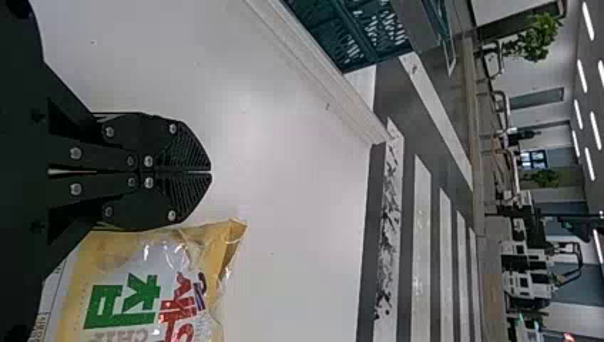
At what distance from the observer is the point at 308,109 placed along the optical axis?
1.346ft

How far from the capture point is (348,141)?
48.5 centimetres

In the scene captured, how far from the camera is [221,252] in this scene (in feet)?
0.828

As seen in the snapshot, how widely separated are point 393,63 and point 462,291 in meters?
3.258

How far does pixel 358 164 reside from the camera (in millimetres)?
501

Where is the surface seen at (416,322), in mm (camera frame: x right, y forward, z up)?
(968, 2711, -1352)

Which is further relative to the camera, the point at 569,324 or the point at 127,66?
the point at 569,324

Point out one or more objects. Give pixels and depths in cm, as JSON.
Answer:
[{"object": "yellow bag", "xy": [143, 284], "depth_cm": 20.4}]

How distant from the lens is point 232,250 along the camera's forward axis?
265 mm

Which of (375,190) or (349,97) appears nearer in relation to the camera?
(349,97)

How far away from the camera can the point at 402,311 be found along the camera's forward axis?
97.98 inches

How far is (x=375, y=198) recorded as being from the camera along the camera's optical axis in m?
2.325

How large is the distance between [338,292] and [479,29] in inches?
423.25

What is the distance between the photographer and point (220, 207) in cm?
27.9

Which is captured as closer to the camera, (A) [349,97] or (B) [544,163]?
(A) [349,97]

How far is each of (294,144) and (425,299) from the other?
311.7 cm

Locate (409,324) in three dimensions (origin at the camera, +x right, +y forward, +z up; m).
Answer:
(0.857, 2.567, -1.292)

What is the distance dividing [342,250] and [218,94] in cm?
26.6
